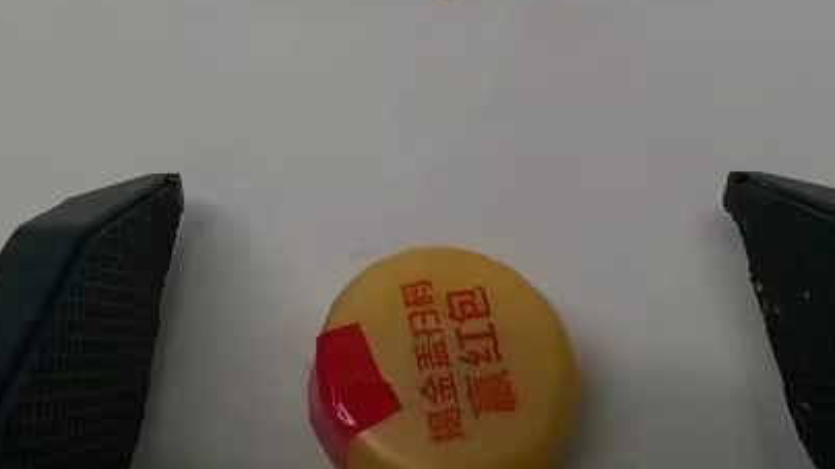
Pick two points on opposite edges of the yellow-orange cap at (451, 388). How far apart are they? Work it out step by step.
True size ≈ 2.9 cm
Edges: (314, 363), (574, 411)
Apparent size = √((574 − 314)² + (411 − 363)²) = 264 px
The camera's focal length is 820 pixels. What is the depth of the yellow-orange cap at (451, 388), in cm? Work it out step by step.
Distance = focal length × true size ÷ apparent size = 820 × 2.9 ÷ 264 = 9.0 cm
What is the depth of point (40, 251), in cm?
7.1
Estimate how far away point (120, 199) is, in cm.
8.5
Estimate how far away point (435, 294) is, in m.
0.10
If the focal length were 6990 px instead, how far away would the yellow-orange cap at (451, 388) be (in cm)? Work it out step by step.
Distance = focal length × true size ÷ apparent size = 6990 × 2.9 ÷ 264 = 76.8 cm
